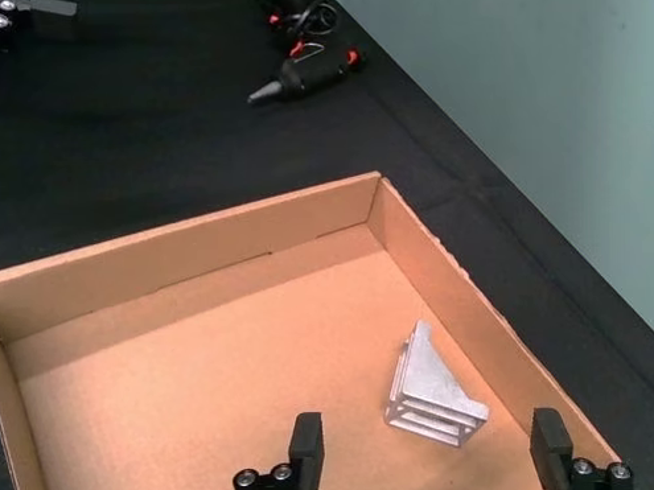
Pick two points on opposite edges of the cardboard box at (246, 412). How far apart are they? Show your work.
Physical size ≈ 20.9 cm
Endpoints: (10, 473), (521, 343)
Size in pixels = √((521 - 10)² + (473 - 343)²) = 527 px
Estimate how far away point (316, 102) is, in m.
0.402
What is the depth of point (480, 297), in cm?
26.6
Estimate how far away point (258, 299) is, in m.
0.272
